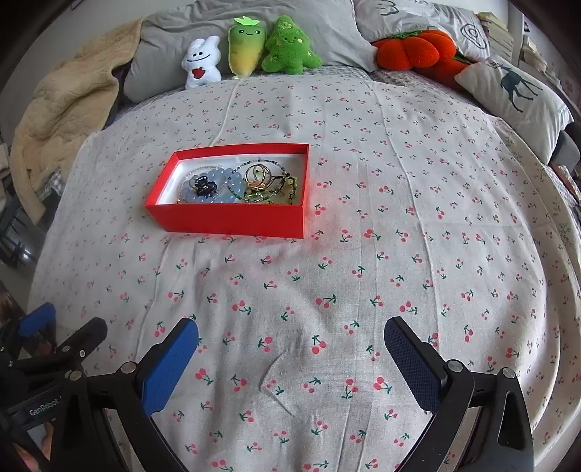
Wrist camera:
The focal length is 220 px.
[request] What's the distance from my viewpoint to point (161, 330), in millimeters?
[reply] The camera is 191mm from point (161, 330).
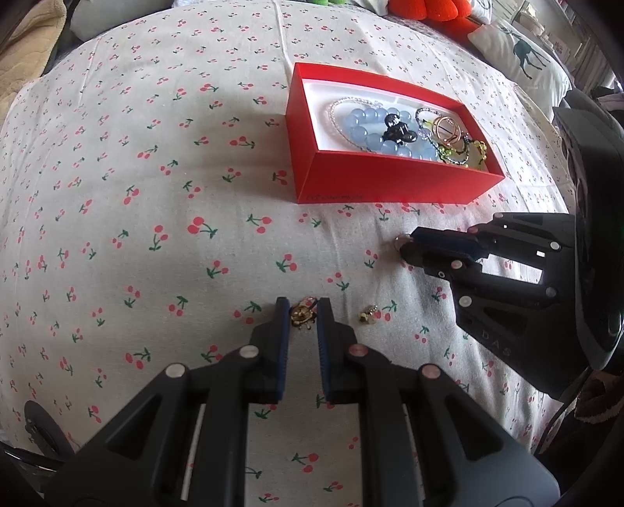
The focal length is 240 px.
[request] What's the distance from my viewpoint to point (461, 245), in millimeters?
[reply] The camera is 130mm from point (461, 245).
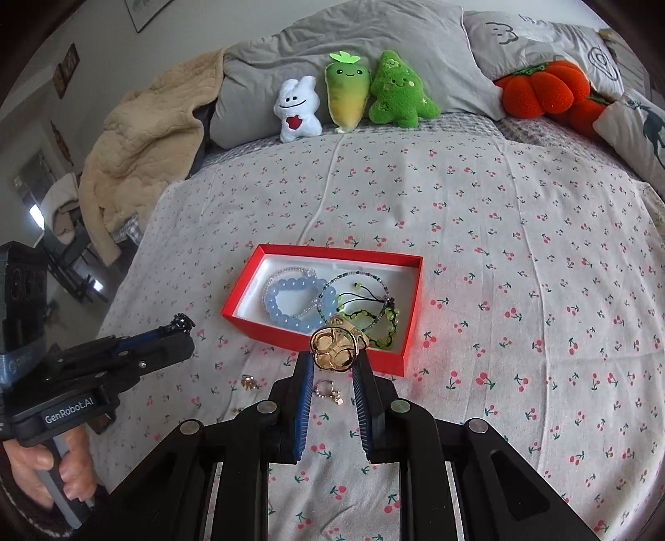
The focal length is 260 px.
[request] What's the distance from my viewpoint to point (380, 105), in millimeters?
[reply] The camera is 464mm from point (380, 105).
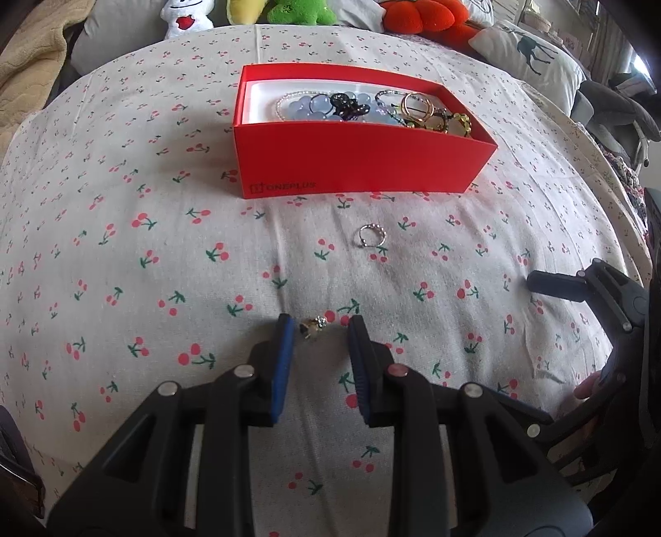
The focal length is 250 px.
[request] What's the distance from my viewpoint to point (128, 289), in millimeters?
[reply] The camera is 109mm from point (128, 289).
